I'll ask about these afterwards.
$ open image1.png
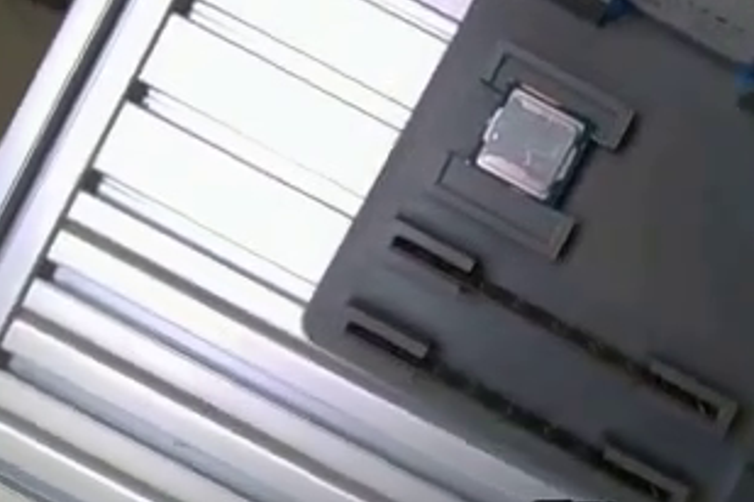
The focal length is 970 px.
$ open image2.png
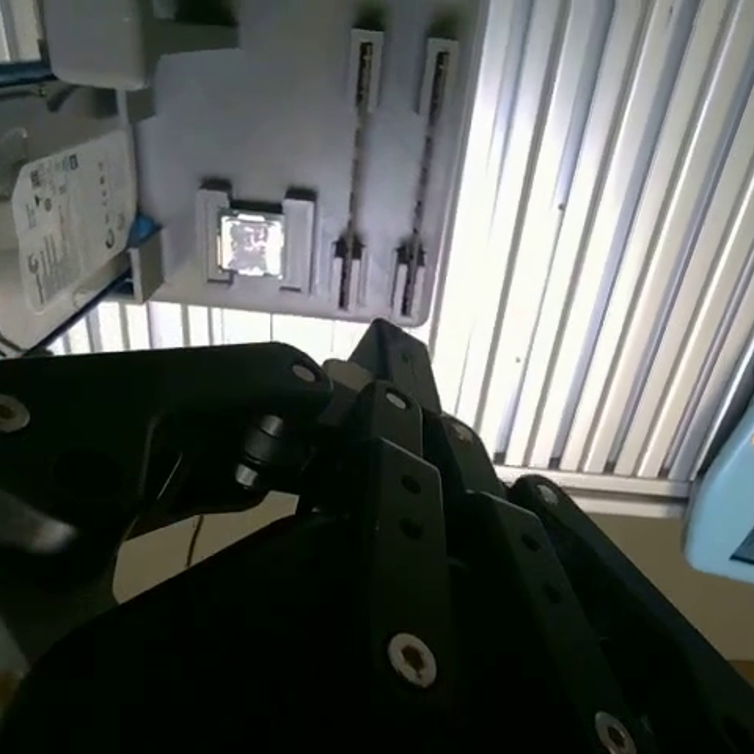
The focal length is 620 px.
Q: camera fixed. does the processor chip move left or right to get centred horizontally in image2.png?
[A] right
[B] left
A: [A] right
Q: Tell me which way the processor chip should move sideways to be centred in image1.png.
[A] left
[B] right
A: [A] left
